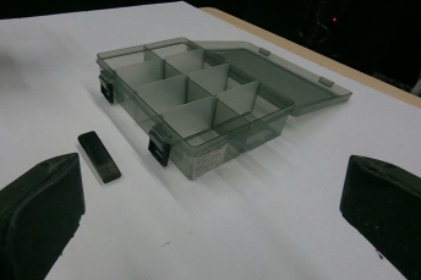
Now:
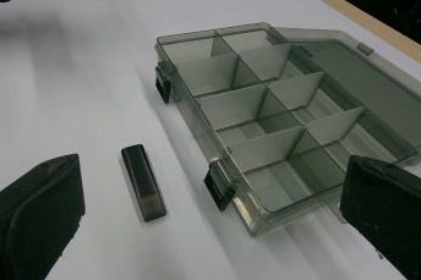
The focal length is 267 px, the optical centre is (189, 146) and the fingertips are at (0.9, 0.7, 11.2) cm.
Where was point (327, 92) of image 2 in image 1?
[236, 79]
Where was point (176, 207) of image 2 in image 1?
[129, 171]
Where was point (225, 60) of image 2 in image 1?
[154, 64]
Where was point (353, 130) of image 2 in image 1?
[256, 101]
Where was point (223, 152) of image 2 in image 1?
[157, 118]
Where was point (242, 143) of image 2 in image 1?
[171, 110]
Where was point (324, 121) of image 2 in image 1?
[231, 93]
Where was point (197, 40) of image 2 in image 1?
[131, 54]
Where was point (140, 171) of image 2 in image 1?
[95, 149]
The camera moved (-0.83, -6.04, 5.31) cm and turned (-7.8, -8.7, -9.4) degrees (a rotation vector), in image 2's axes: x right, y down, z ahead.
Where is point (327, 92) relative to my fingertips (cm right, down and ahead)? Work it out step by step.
Same point in image 1: (236, 79)
Lens distortion: small
With the camera's turn undone = (236, 79) rotated by (7.8, 8.7, 9.4) degrees = (297, 48)
Shift in y = 48 − 92 = -44 px
Pixels from centre = 48 − 146 = -98 px
Depth = (focal length × move down − pixels from centre × move ahead) / shift = (267 × (-6.04) − (-98) × 5.31) / (-44) = (-1612.68 − (-520.38)) / (-44) = -1092.3 / (-44) = 24.8 cm
Right of the camera = (x − centre x) × depth / focal length = (327 − 189) × 24.8 / 267 = 12.8 cm
Down from the camera = (y − centre y) × depth / focal length = (92 − 146) × 24.8 / 267 = -5.0 cm
Offset = (right, down, depth) − fingertips = (12.8, -5.0, 24.8) − (0.9, 0.7, 11.2) = (11.9, -5.7, 13.6) cm
Is that point where the fingertips would close? no
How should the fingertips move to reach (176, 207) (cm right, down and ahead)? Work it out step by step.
Same point in image 1: (129, 171)
Lens distortion: small
With the camera's turn undone = (129, 171) rotated by (7.8, 8.7, 9.4) degrees = (170, 128)
Shift in y = 128 − 207 = -79 px
Pixels from centre = 128 − 146 = -18 px
Depth = (focal length × move down − pixels from centre × move ahead) / shift = (267 × (-6.04) − (-18) × 5.31) / (-79) = (-1612.68 − (-95.58)) / (-79) = -1517.1 / (-79) = 19.2 cm
Right of the camera = (x − centre x) × depth / focal length = (176 − 189) × 19.2 / 267 = -0.9 cm
Down from the camera = (y − centre y) × depth / focal length = (207 − 146) × 19.2 / 267 = 4.4 cm
Offset = (right, down, depth) − fingertips = (-0.9, 4.4, 19.2) − (0.9, 0.7, 11.2) = (-1.8, 3.7, 8.0) cm
Is that point where the fingertips would close? no
